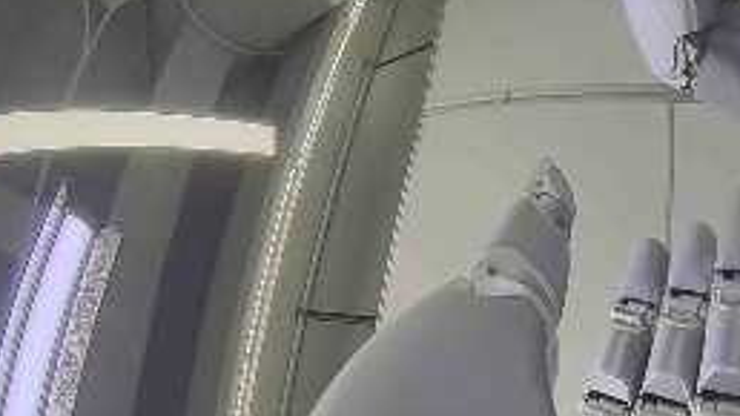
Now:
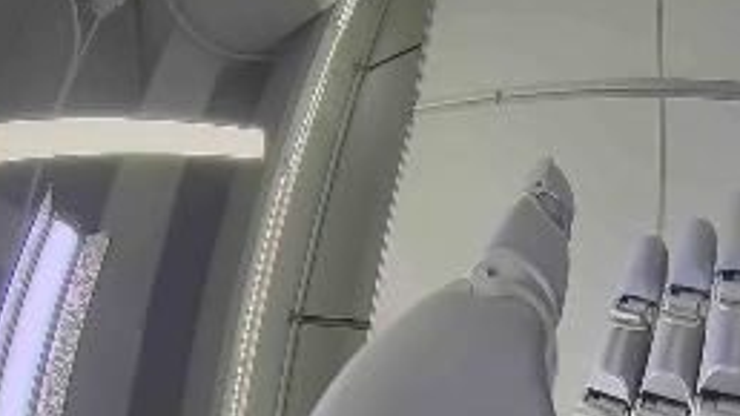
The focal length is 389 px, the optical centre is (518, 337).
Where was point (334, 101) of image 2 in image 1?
[343, 98]
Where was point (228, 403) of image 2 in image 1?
[233, 396]
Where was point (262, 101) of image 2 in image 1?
[271, 97]
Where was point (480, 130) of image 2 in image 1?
[489, 131]
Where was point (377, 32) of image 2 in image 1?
[386, 31]
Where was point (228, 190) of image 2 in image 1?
[236, 185]
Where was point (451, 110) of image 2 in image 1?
[460, 110]
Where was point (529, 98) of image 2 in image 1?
[538, 100]
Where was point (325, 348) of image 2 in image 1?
[331, 344]
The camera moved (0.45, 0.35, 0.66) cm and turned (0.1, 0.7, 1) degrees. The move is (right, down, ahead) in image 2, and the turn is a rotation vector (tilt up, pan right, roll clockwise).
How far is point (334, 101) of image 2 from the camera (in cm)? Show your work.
Match in image 1: (343, 98)
Lens distortion: too large to triangulate
Depth: about 182.6 cm
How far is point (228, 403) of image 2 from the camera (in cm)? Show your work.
Match in image 1: (233, 396)
Lens distortion: too large to triangulate
Depth: about 134.5 cm
